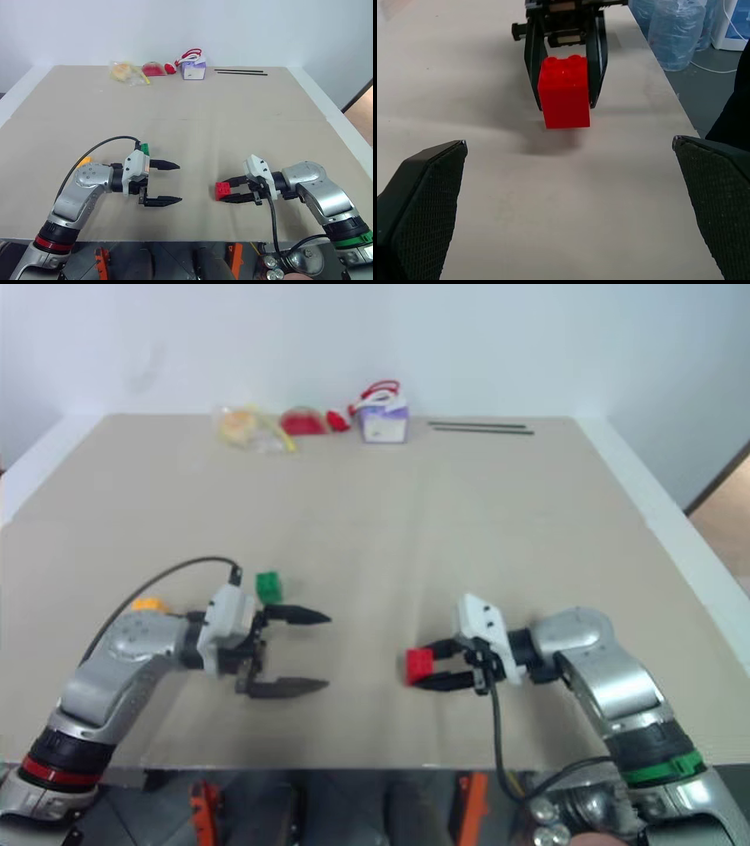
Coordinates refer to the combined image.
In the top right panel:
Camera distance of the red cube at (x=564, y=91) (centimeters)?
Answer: 18.5 centimeters.
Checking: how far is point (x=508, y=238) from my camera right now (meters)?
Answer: 0.164 meters.
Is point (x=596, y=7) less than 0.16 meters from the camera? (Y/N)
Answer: N.
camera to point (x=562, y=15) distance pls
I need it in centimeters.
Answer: 22.4 centimeters.
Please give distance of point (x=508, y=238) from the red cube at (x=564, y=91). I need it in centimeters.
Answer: 9.2 centimeters.
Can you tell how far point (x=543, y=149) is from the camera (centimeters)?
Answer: 21.5 centimeters.
